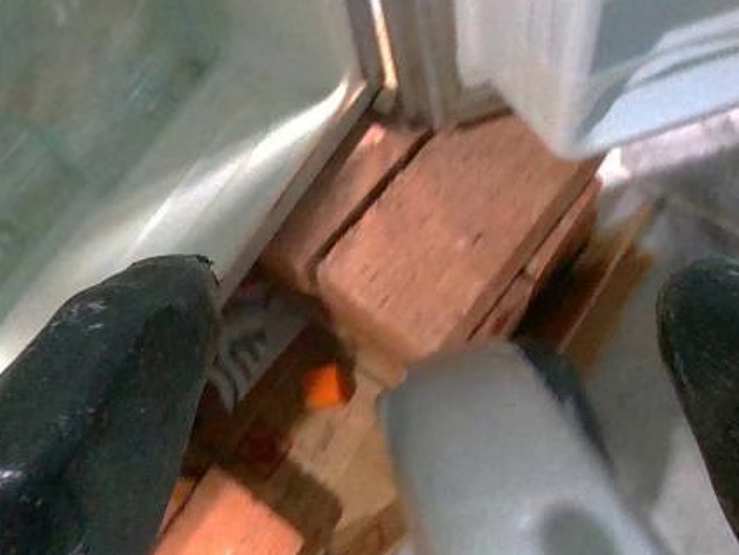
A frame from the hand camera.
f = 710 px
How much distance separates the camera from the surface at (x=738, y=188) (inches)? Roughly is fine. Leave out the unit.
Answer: 24
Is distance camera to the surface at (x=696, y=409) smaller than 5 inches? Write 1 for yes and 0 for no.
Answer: 1
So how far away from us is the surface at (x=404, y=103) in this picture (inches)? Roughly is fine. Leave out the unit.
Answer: 16
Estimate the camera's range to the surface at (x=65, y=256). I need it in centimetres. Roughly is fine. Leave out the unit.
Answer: 37
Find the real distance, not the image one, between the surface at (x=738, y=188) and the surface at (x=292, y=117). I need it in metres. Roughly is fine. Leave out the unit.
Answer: 0.43
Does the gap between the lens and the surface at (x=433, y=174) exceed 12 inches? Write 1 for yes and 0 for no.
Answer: 1
